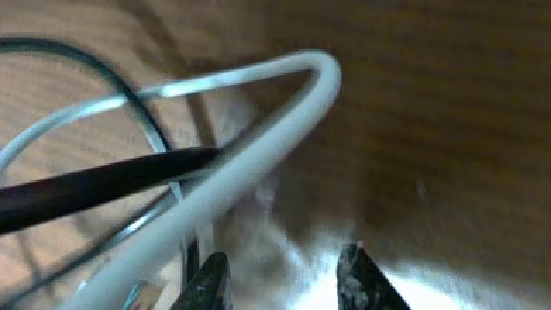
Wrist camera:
Q1. Quick one: depth of pixel (41, 243)?
A1. 14.7 centimeters

Q2. Quick one: depth of pixel (448, 212)?
A2. 9.6 centimeters

Q3. Quick one: depth of pixel (343, 28)?
A3. 9.5 centimeters

Q4. Quick one: depth of pixel (78, 42)?
A4. 12.2 centimeters

Q5. Quick one: depth of pixel (19, 75)?
A5. 13.4 centimeters

